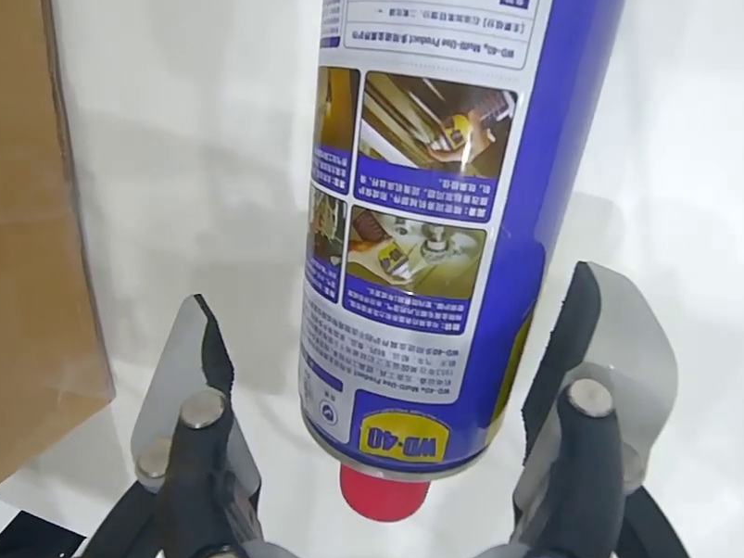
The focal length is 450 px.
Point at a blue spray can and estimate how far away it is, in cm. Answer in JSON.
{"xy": [433, 81], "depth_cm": 8.4}
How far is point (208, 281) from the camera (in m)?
0.198
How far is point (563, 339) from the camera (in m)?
0.092
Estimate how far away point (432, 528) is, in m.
0.212
